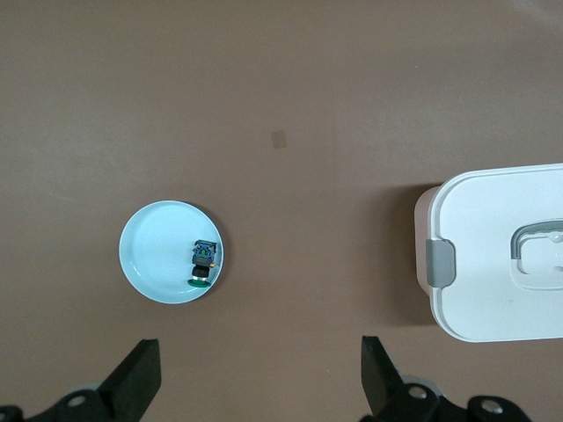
the small green-capped switch approach depth from fingertips ... 41.7 centimeters
fingertip plane to the white box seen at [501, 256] ... 28.8 centimeters
